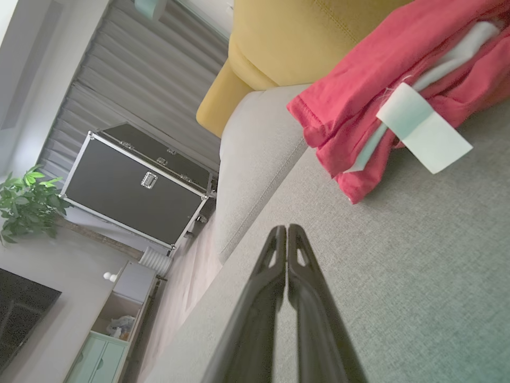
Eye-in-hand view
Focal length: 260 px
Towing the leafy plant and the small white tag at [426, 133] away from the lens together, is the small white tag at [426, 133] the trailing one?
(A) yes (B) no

A

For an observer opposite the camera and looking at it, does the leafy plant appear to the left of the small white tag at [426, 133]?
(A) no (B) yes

A

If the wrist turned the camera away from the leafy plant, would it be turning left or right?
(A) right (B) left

A

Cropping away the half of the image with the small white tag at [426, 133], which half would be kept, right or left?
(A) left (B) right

A

